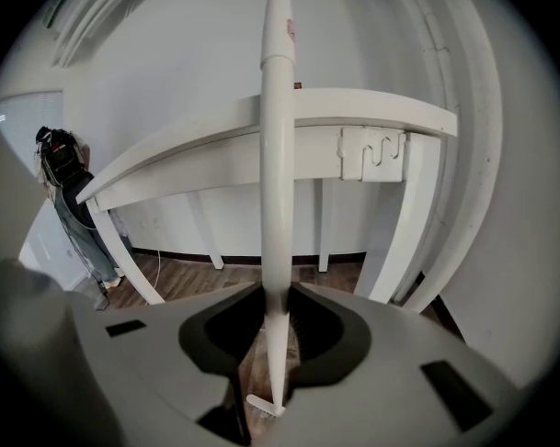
Where in the image do you see a double hook, and how far from the camera (in m)?
[375, 152], 0.105 meters

Is the spot at pixel [222, 271] further away from the camera than the spot at pixel [398, 292]? Yes or no?
yes

